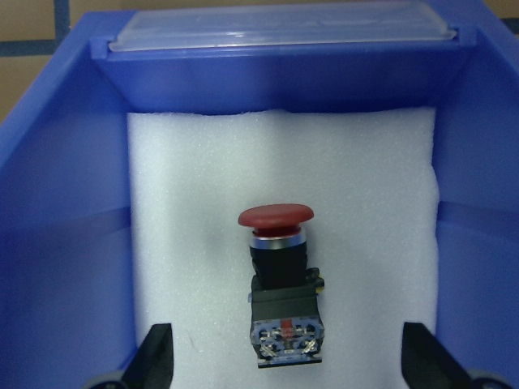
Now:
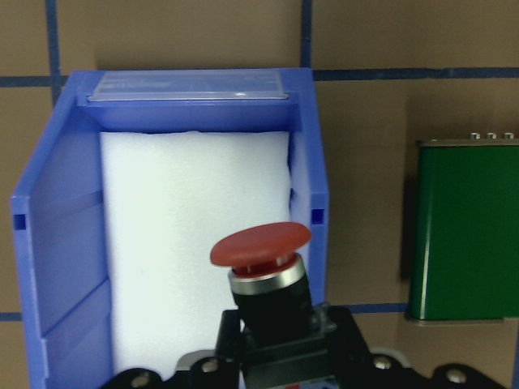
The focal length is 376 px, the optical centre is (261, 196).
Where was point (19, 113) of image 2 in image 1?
[9, 95]
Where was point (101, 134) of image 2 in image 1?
[130, 115]
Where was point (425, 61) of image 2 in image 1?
out of view
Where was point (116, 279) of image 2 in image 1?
hidden
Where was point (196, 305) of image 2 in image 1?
out of view
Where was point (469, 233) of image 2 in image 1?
out of view
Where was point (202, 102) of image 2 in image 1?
[304, 48]
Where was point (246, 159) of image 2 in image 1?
[363, 153]
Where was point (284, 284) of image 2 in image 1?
moved
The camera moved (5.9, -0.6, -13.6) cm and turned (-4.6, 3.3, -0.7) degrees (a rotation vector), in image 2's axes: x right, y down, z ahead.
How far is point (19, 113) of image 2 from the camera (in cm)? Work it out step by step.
In image 1: (9, 95)
Lens distortion: small
Corrected for the turn = (9, 95) rotated by (4.6, -3.3, 0.7) degrees = (-29, 53)
Disparity in y = 53 - 113 = -60 px
Pixels from centre = 53 - 196 = -143 px
Depth = (focal length * move down - pixels from centre * move ahead) / disparity = (376 * (-0.6) - (-143) * (-13.6)) / (-60) = (-225.6 - 1944.8) / (-60) = -2170.4 / (-60) = 36.2 cm
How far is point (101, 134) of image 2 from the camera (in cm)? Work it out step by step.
In image 1: (130, 115)
Lens distortion: small
Corrected for the turn = (130, 115) rotated by (4.6, -3.3, 0.7) degrees = (103, 79)
Disparity in y = 79 - 134 = -55 px
Pixels from centre = 79 - 196 = -117 px
Depth = (focal length * move down - pixels from centre * move ahead) / disparity = (376 * (-0.6) - (-117) * (-13.6)) / (-55) = (-225.6 - 1591.2) / (-55) = -1816.8 / (-55) = 33.0 cm
